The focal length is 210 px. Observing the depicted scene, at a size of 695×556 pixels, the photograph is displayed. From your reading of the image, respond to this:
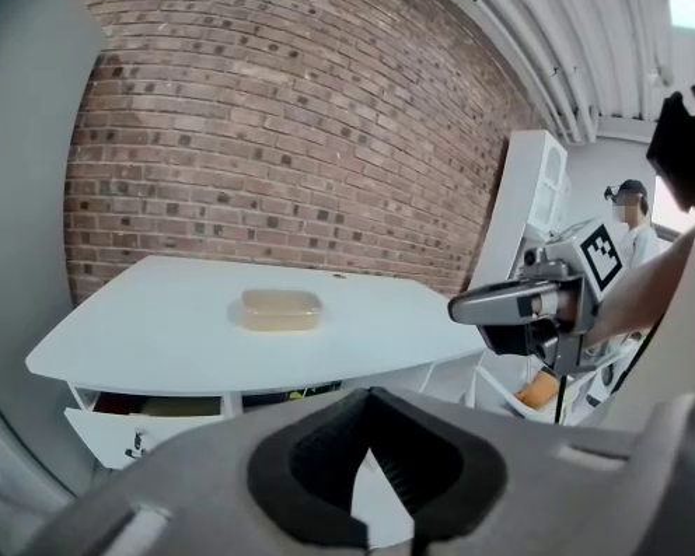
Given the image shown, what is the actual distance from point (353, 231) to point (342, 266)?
0.168 meters

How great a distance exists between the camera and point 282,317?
409mm

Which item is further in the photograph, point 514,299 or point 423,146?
point 423,146

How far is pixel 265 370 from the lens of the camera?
12.26 inches

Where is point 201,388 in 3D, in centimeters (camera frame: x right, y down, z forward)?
(-20.6, 14.9, 24.5)

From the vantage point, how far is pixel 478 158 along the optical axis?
110.2cm

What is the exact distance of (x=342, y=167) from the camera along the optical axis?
0.821 meters

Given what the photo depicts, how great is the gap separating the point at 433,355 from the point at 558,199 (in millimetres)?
1418

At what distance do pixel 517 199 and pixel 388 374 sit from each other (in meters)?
1.408

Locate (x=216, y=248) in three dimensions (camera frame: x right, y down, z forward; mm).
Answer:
(-488, -112, 733)

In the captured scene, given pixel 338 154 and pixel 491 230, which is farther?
pixel 491 230

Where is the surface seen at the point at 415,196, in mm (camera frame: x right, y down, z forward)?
(341, -421, 1012)

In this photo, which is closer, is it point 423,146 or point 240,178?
point 240,178

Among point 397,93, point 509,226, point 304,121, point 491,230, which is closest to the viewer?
point 304,121

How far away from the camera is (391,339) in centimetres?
48.2

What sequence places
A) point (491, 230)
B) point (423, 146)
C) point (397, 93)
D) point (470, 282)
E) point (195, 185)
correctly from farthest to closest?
point (470, 282), point (491, 230), point (423, 146), point (397, 93), point (195, 185)

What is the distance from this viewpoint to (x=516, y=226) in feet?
3.549

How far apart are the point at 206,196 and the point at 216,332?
0.544m

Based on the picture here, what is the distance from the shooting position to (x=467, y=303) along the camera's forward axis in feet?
0.595

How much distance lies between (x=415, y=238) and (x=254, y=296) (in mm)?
896

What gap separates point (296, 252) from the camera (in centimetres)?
86.7

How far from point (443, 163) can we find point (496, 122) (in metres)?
0.667

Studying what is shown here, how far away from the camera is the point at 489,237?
1.253 m
